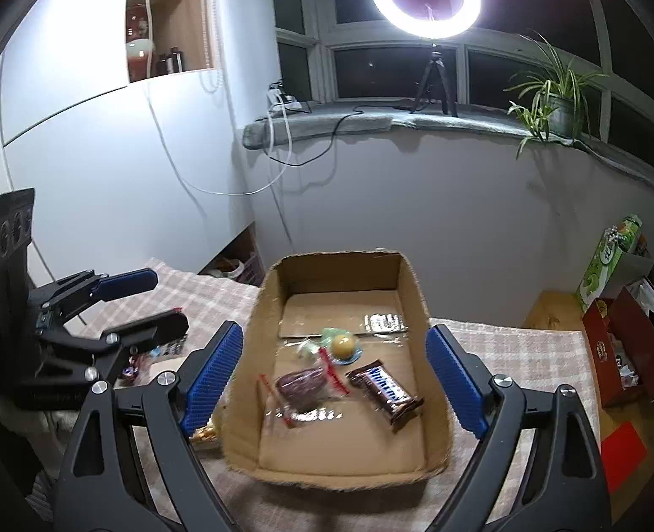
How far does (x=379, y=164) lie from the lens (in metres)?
0.573

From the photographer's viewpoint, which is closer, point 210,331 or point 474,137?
point 210,331

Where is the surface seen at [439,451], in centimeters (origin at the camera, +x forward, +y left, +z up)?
(14.3, -8.2, -13.9)

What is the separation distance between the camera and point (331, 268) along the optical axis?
1.090 feet

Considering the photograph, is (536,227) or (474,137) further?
(536,227)

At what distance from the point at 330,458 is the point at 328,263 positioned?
22.6 centimetres

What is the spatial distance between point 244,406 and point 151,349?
0.394 feet

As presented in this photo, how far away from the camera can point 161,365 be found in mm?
236

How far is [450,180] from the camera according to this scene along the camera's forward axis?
1.729 ft

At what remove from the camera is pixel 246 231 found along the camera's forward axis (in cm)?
84.4

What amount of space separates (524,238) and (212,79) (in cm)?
92.2

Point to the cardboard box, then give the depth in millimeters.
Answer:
(415,293), 262 millimeters

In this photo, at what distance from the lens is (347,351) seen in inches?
10.28

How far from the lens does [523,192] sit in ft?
1.518

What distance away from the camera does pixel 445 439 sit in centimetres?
14.0

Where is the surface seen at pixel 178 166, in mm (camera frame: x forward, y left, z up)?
(511, 355, 233)

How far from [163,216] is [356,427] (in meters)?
0.566

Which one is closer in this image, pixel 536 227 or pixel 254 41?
pixel 536 227
